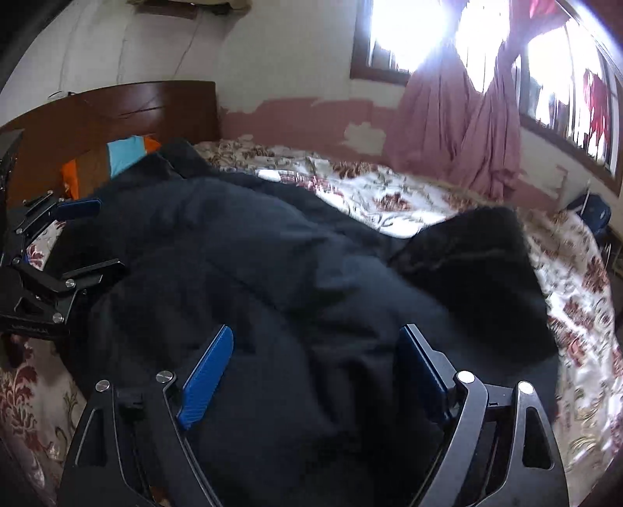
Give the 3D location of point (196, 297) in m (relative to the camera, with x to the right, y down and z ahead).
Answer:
(-0.065, 0.018, 0.122)

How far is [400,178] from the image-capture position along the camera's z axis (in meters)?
0.797

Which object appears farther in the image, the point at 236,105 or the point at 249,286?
the point at 236,105

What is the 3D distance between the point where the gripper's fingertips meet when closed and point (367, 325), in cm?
2.9

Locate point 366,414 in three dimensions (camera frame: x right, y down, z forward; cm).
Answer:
(2.3, 6.5, 8.8)

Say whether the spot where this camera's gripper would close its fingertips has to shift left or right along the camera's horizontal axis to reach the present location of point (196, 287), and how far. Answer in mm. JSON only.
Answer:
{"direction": "left", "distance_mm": 68}

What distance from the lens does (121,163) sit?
0.668 meters

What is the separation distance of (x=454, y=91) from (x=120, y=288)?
1.244 meters

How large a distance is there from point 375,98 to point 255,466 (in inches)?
50.74

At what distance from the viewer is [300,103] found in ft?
3.607

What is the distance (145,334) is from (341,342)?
10.6 centimetres

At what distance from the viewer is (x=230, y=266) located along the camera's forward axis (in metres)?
0.137

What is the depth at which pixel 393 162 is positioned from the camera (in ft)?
3.439

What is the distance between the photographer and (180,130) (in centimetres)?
103.1

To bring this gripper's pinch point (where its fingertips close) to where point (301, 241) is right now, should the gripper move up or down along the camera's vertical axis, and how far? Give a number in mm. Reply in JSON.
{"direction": "up", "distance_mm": 51}

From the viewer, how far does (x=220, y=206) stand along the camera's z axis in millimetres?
168

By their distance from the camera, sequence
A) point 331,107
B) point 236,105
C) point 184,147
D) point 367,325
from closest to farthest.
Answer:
point 367,325
point 184,147
point 331,107
point 236,105

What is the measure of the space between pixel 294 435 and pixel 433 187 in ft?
3.113

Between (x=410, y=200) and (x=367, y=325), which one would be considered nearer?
(x=367, y=325)

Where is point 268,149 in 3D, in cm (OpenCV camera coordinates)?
(-21.3, -54.2, 103.1)

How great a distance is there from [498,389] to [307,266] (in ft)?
0.383

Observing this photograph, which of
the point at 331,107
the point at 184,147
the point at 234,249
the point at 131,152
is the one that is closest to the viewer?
the point at 234,249

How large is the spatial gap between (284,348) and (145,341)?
78 millimetres

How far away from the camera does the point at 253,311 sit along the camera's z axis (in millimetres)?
124

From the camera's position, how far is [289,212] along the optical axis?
0.180 m

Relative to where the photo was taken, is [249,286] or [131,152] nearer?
[249,286]

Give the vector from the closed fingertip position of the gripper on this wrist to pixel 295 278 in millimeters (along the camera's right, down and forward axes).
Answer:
(-11, -28, 6)
